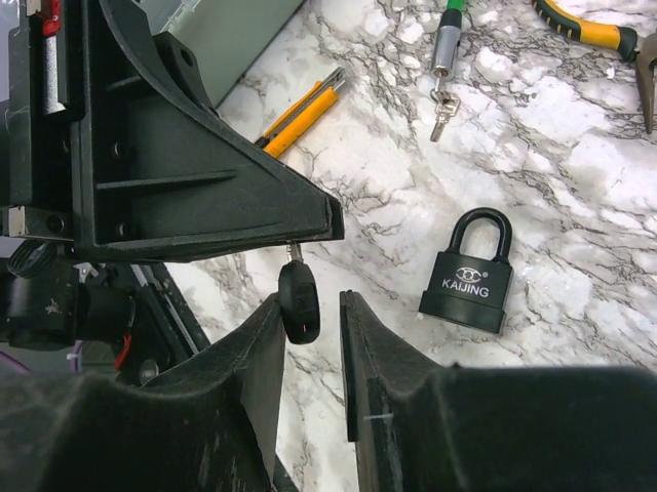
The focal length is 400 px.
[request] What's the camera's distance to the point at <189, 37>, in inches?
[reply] 15.3 in
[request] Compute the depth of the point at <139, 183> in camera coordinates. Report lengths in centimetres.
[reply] 13.7 cm
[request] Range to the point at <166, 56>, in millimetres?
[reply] 169 mm
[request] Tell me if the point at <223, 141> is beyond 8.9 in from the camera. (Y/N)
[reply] N
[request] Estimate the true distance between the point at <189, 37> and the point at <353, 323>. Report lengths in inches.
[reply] 15.3 in
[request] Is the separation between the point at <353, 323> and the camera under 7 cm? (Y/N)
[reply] N
